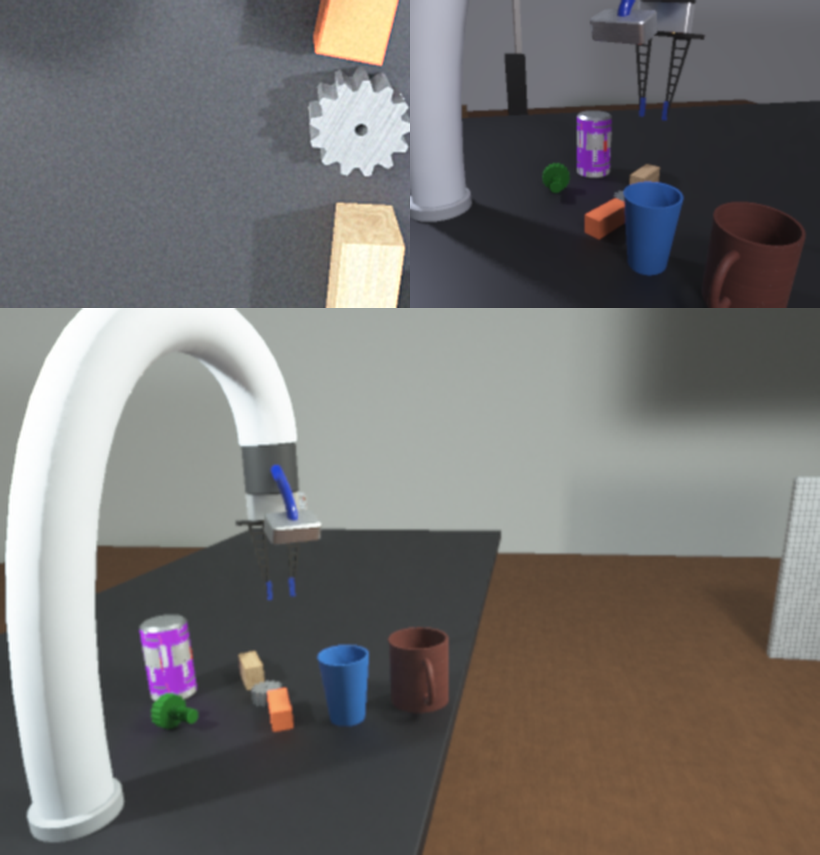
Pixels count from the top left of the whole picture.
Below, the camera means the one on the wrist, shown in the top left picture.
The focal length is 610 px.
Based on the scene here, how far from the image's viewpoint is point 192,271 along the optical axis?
323 millimetres

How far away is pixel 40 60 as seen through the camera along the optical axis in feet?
0.937

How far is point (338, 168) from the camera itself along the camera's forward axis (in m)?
0.289

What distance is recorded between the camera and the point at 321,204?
0.298 metres

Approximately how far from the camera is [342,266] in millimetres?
268

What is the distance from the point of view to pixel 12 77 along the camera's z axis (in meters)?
0.291

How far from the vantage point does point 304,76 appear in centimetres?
27.2

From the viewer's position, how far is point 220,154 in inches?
11.55

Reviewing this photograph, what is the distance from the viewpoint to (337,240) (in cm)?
28.7
